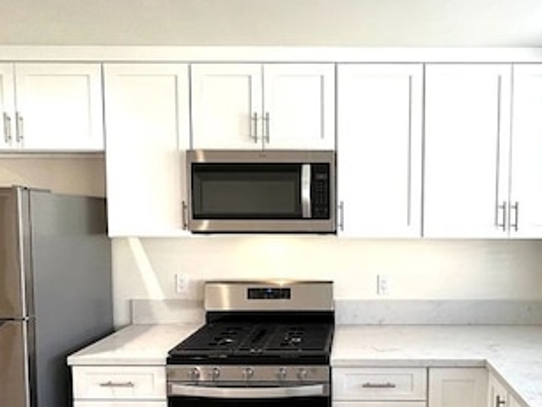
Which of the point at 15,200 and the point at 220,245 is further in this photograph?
the point at 220,245

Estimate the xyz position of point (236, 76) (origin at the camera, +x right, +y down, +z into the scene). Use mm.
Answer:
(-144, -623, 2610)

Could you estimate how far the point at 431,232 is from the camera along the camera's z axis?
2.47m

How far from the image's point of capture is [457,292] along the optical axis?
274 cm

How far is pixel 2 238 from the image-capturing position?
2.28 m

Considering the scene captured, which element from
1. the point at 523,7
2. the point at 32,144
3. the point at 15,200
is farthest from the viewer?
the point at 32,144

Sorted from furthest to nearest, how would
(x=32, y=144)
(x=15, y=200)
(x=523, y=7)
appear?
(x=32, y=144)
(x=15, y=200)
(x=523, y=7)

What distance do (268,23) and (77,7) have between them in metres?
0.76

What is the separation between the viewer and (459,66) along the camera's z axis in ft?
8.02

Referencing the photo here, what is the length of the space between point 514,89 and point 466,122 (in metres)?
0.29

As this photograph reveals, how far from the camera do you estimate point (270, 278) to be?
291 centimetres

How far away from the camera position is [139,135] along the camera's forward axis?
2.70 meters

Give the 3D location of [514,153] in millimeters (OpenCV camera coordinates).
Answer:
(1258, -258, 2397)

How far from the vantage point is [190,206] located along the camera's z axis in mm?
2598

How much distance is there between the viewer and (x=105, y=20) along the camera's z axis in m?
2.34

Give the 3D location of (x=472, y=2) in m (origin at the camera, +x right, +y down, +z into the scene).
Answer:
(0.80, -0.78, 1.90)

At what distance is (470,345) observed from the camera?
7.45 ft

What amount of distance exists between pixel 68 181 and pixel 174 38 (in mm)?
1137

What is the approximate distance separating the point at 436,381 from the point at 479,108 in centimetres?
137

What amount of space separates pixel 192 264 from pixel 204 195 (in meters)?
0.60

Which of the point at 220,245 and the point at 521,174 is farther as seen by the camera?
the point at 220,245

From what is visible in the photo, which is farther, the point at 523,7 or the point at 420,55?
the point at 420,55

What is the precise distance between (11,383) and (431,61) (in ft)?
7.98
